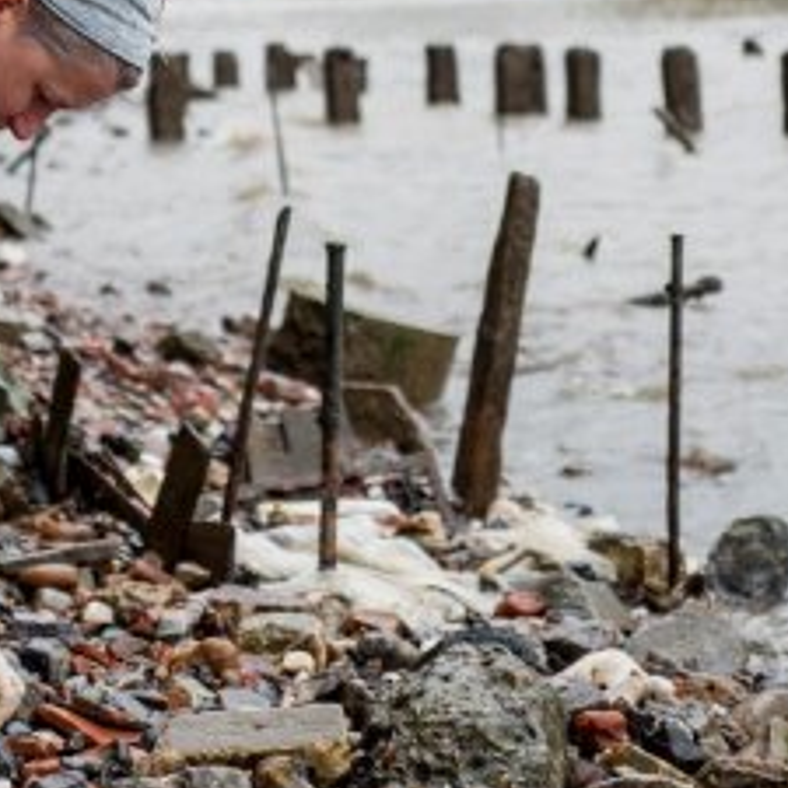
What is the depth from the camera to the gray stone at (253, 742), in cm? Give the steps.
Opposite edges: (163, 727), (352, 742)
True size across the view ≈ 27.3 cm
Apparent size = √((352 - 163)² + (742 - 727)²) = 190 px
Focal length ≈ 2420 px
Depth = focal length × true size / apparent size = 2420 × 27.3 / 190 = 347.7 cm
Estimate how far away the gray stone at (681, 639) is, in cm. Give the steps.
Opposite edges: (627, 640), (751, 657)
True size across the view ≈ 24.5 cm
Apparent size = √((751 - 627)² + (657 - 640)²) = 125 px
Depth = focal length × true size / apparent size = 2420 × 24.5 / 125 = 474.3 cm
